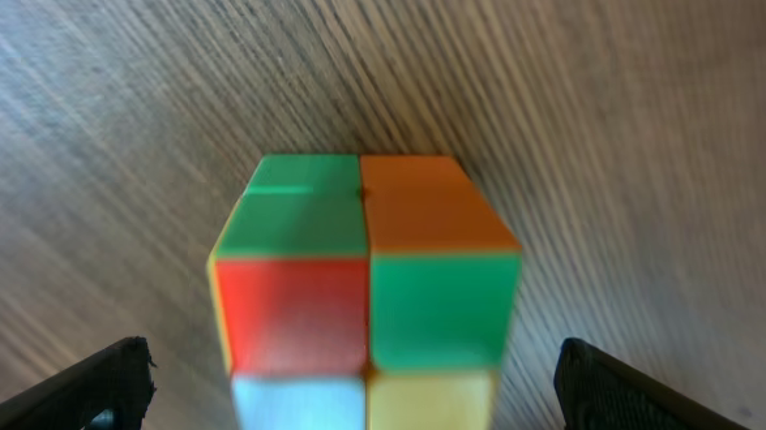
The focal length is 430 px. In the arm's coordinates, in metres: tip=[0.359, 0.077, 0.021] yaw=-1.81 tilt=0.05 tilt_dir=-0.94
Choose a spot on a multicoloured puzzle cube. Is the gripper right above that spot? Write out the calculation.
Multicoloured puzzle cube: at (364, 261)
Going straight down, the gripper lands at: (351, 359)
Gap right in the image ≈ 0.002 m
Gap up in the image ≈ 0.035 m
Image right, in the arm's axes = (cos(yaw), sin(yaw)) = (cos(-1.81), sin(-1.81)) = (-0.237, -0.972)
Image up, in the arm's axes = (-sin(yaw), cos(yaw)) = (0.972, -0.237)
Move = gap right * image right + gap up * image up = 0.002 * (-0.237, -0.972) + 0.035 * (0.972, -0.237) = (0.034, -0.010) m
Target = tip + move = (0.359, 0.077) + (0.034, -0.010) = (0.393, 0.067) m
Distance to move = sqrt(0.034^2 + (-0.010)^2) = 0.035 m
Lined up (within 0.02 m)? 0.035 >= 0.02, so no
